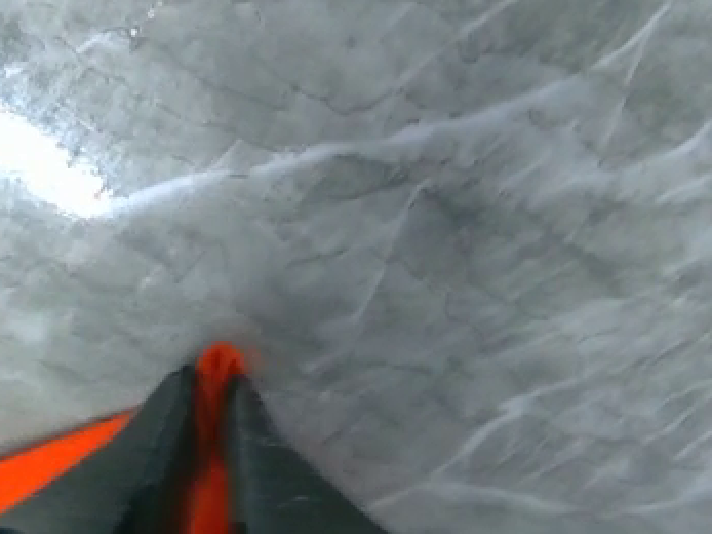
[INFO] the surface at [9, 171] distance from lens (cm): 13.1
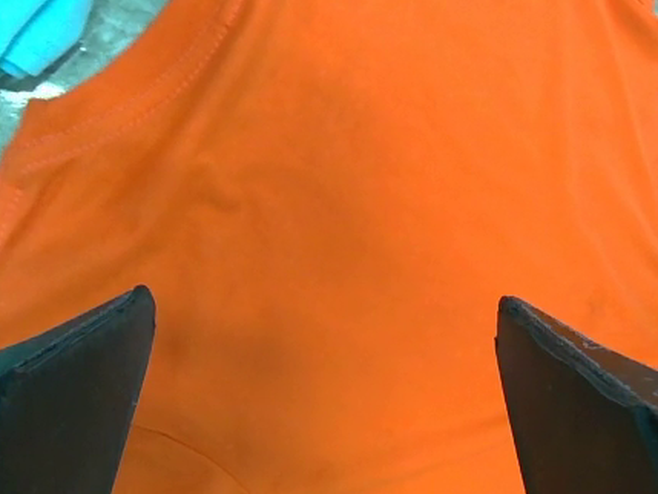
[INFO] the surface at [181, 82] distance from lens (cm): 26.0
